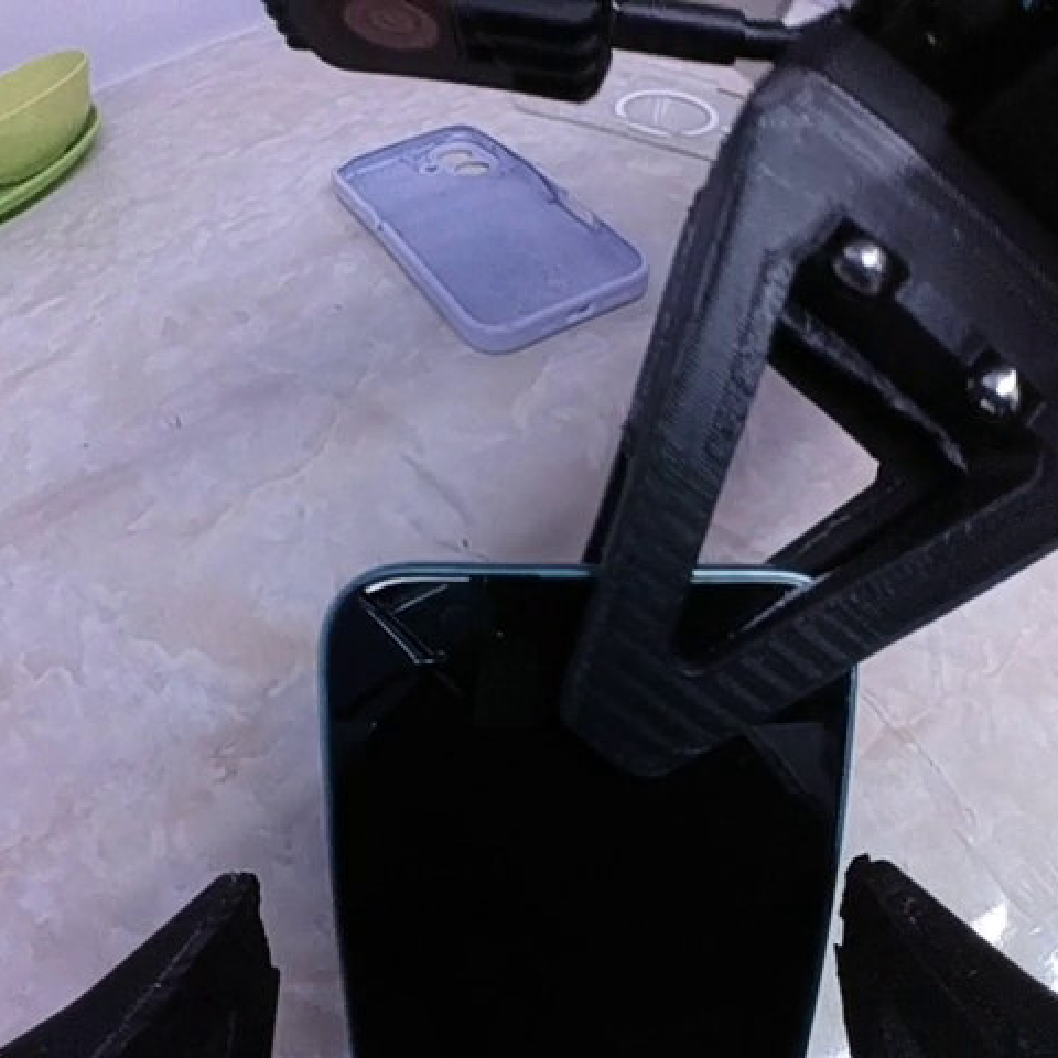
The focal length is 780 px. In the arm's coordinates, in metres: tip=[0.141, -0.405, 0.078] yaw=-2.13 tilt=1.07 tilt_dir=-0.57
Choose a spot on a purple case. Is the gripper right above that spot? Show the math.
Purple case: pixel (514, 263)
Going straight down, the gripper lands at: (554, 915)
Error right in the picture ≈ -0.008 m
Error up in the picture ≈ 0.233 m
Picture right, in the arm's axes = (cos(yaw), sin(yaw)) = (cos(-2.13), sin(-2.13)) = (-0.531, -0.848)
Picture up, in the arm's axes = (-sin(yaw), cos(yaw)) = (0.848, -0.531)
Move = error right · picture right + error up · picture up = -0.008 · (-0.531, -0.848) + 0.233 · (0.848, -0.531) = (0.202, -0.117) m
Target = tip + move = (0.141, -0.405) + (0.202, -0.117) = (0.343, -0.522) m
Distance to move = √(0.202² + (-0.117)²) = 0.233 m
Lined up (within 0.02 m)? 0.233 ≥ 0.02, so no
